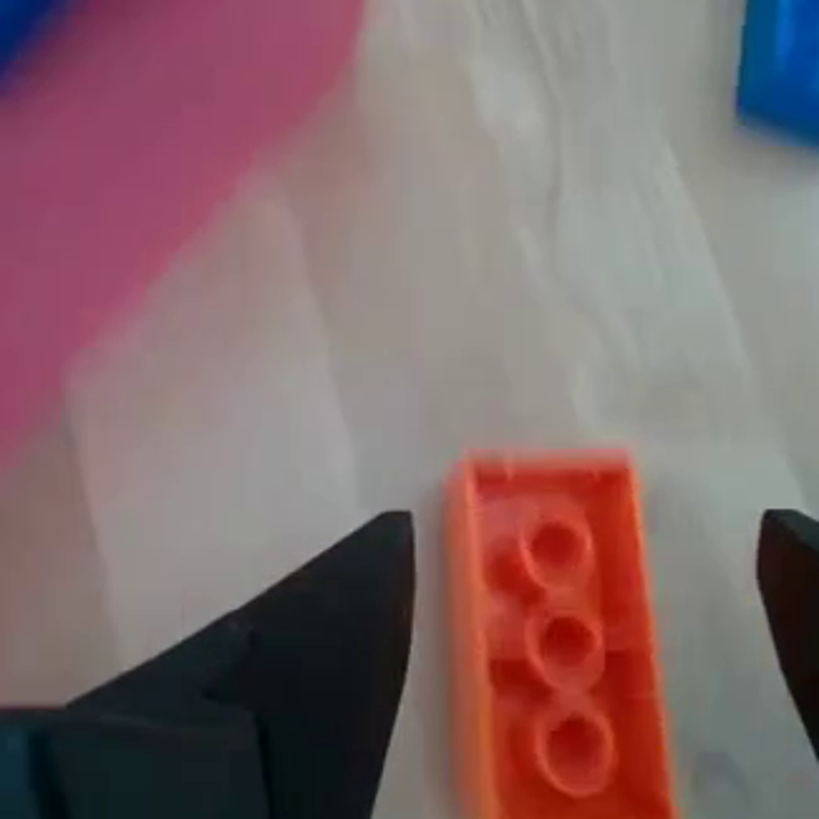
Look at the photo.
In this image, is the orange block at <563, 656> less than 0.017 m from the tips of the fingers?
no
